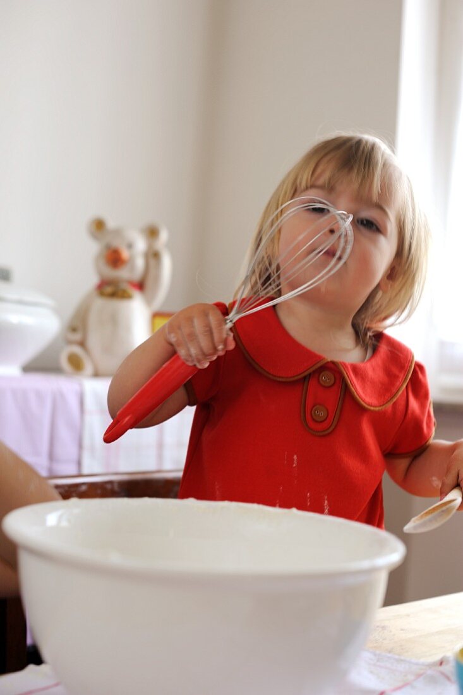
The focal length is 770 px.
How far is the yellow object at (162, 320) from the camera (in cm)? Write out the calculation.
Edges: (152, 332), (173, 313)
Actual size ≈ 6.1 cm
Size in pixels = √((173 - 152)² + (332 - 313)²) = 28 px
Distance from the camera = focal length · actual size / size in pixels = 770 · 6.1 / 28 = 167.8 cm
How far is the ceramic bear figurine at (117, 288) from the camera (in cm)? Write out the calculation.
Edges: (135, 229), (103, 376)
Actual size ≈ 30.2 cm
Size in pixels = √((135 - 103)² + (376 - 229)²) = 150 px
Distance from the camera = focal length · actual size / size in pixels = 770 · 30.2 / 150 = 155.0 cm
